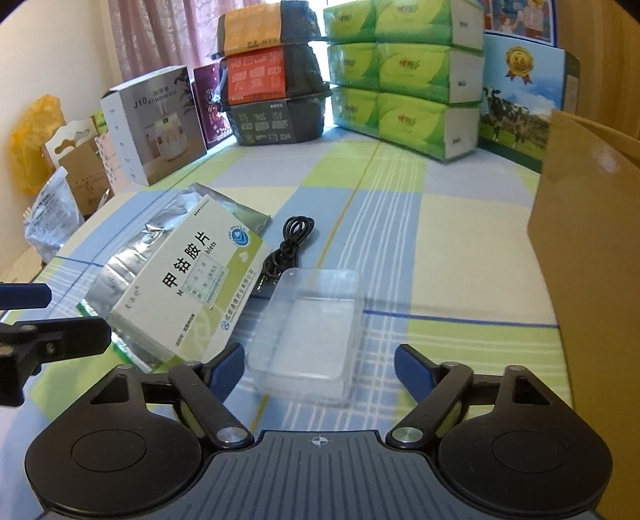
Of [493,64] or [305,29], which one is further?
[305,29]

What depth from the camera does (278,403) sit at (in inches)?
6.39

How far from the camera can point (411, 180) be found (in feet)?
1.119

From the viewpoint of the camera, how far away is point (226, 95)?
430 mm

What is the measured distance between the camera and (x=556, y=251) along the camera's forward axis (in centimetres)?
18.0

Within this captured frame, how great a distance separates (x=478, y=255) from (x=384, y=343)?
12.4cm

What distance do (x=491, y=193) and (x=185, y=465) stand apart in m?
0.377

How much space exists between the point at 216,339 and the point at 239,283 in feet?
0.150

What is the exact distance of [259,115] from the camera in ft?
1.458

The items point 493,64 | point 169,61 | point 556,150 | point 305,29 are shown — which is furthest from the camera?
point 169,61

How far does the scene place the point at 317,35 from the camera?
0.368 m

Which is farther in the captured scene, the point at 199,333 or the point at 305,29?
the point at 305,29

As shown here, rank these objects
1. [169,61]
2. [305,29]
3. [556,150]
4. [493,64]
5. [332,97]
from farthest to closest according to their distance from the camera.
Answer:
[169,61] → [332,97] → [305,29] → [493,64] → [556,150]

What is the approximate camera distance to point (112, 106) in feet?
1.150

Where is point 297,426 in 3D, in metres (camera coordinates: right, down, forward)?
(-0.011, 0.083, 0.151)

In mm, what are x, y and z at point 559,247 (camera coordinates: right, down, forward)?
(185, -22, 175)

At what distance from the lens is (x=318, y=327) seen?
202mm

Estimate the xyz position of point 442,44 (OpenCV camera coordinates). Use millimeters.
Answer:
(152, -286, 263)

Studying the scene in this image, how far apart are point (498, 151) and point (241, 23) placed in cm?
46.5

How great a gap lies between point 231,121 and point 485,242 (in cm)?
45.2

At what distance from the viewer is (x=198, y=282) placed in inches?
7.28

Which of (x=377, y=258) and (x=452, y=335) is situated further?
(x=377, y=258)

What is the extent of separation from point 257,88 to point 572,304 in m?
0.493
